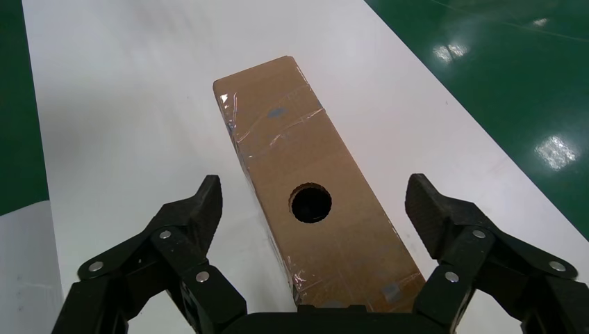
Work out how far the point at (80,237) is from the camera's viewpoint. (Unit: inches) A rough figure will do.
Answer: 15
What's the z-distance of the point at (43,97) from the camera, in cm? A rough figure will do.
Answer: 49
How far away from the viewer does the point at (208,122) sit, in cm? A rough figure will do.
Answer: 45
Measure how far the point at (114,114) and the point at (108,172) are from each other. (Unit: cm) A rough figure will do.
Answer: 10
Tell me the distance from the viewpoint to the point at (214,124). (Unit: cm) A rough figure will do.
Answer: 45
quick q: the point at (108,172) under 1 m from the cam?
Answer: yep
